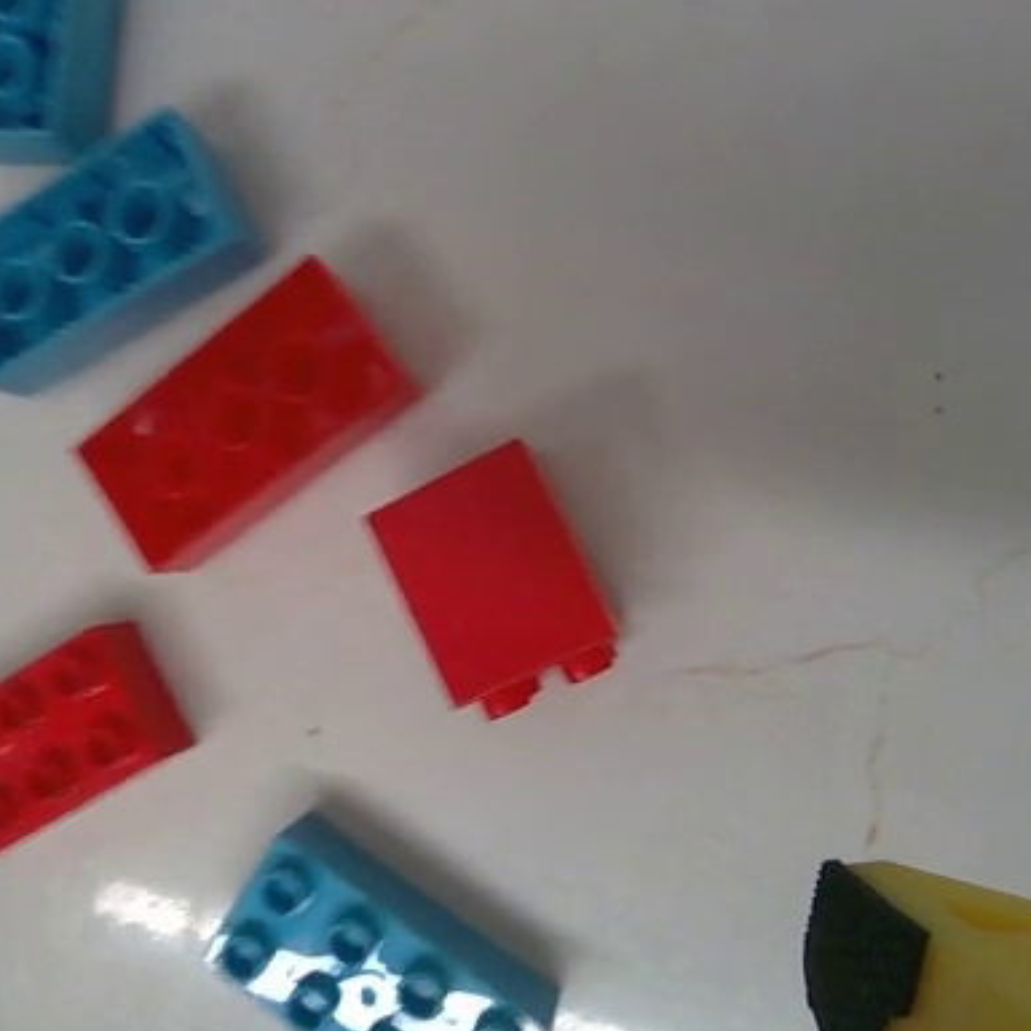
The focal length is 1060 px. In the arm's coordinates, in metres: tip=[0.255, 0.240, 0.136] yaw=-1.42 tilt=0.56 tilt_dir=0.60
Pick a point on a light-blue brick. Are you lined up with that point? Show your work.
Light-blue brick: at (384, 981)
Spot straight below the gripper: (548, 721)
Offset right in the picture: about -0.029 m
Offset up in the picture: about -0.048 m
Picture right, in the arm's axes = (cos(yaw), sin(yaw)) = (cos(-1.42), sin(-1.42)) = (0.150, -0.989)
Picture up, in the arm's axes = (-sin(yaw), cos(yaw)) = (0.989, 0.150)
Move = offset right * picture right + offset up * picture up = -0.029 * (0.150, -0.989) + (-0.048) * (0.989, 0.150) = (-0.052, 0.021) m
Target = tip + move = (0.255, 0.240) + (-0.052, 0.021) = (0.203, 0.261) m
Length of the move = sqrt((-0.052)^2 + 0.021^2) = 0.056 m
Lined up (within 0.02 m)? 0.056 >= 0.02, so no
